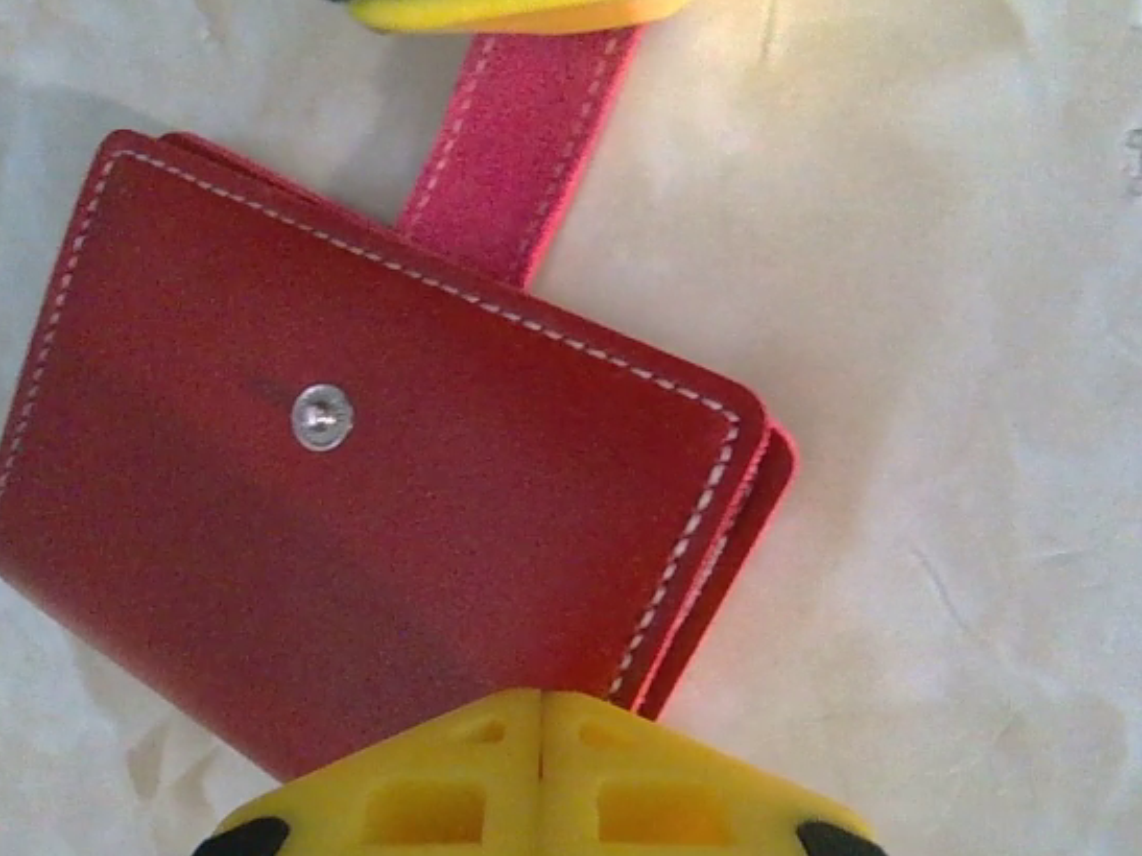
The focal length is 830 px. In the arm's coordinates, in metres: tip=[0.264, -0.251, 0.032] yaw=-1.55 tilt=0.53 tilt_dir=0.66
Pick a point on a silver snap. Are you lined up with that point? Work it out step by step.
Silver snap: at (320, 416)
Spot straight below the gripper: (590, 682)
Offset right in the picture ≈ -0.033 m
Offset up in the picture ≈ 0.036 m
Picture right, in the arm's axes = (cos(yaw), sin(yaw)) = (cos(-1.55), sin(-1.55)) = (0.021, -1.000)
Picture up, in the arm's axes = (-sin(yaw), cos(yaw)) = (1.000, 0.021)
Move = offset right × picture right + offset up × picture up = -0.033 × (0.021, -1.000) + 0.036 × (1.000, 0.021) = (0.035, 0.034) m
Target = tip + move = (0.264, -0.251) + (0.035, 0.034) = (0.299, -0.217) m
Distance to move = √(0.035² + 0.034²) = 0.049 m
Lined up (within 0.02 m)? 0.049 ≥ 0.02, so no
